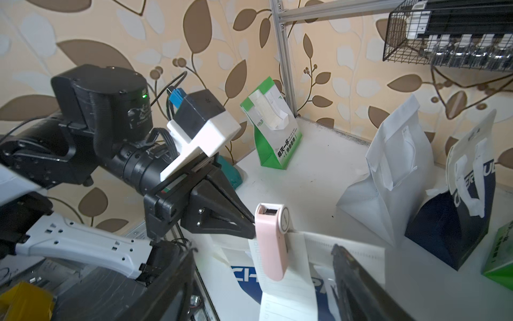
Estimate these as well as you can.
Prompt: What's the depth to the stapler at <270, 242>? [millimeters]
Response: ~181 mm.

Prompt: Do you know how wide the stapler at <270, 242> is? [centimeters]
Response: ~2.9 cm.

